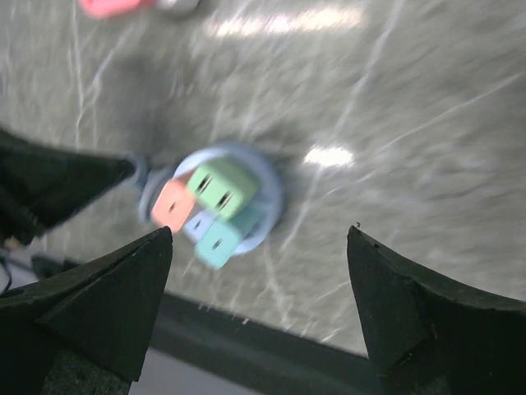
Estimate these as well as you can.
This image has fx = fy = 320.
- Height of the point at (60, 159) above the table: 10.5 cm
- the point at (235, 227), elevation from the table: 6.5 cm
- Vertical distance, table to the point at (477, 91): 0.0 cm
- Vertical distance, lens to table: 25.0 cm
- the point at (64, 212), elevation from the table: 11.3 cm
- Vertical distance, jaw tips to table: 13.4 cm
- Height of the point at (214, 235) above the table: 7.2 cm
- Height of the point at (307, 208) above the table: 0.0 cm
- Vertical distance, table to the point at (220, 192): 7.7 cm
